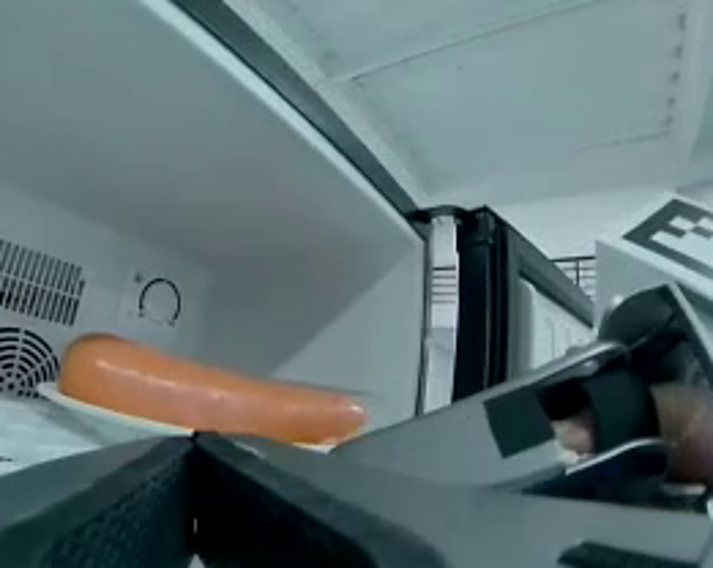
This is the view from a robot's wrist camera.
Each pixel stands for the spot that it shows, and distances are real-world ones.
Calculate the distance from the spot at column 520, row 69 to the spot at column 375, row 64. Straight line: 832 mm.
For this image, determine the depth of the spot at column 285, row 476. Approximately 88 mm.
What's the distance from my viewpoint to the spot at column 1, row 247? 205 mm.
